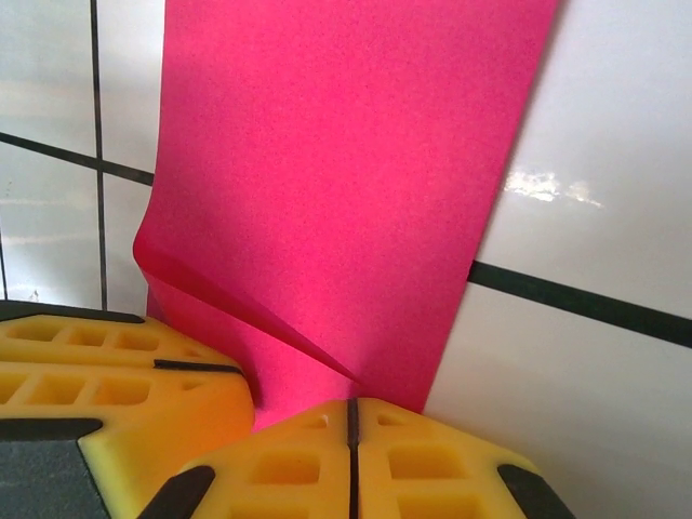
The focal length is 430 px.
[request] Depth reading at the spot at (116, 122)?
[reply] The camera sees the spot at (116, 122) at a depth of 13.1 cm.
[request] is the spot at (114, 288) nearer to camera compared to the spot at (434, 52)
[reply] no
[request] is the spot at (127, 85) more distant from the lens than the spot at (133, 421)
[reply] yes
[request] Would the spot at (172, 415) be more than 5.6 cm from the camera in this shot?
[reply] yes
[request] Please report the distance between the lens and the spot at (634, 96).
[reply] The spot at (634, 96) lies at roughly 5.8 cm from the camera.
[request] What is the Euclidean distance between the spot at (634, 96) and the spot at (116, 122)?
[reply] distance from the spot at (634, 96) to the spot at (116, 122) is roughly 13.4 cm
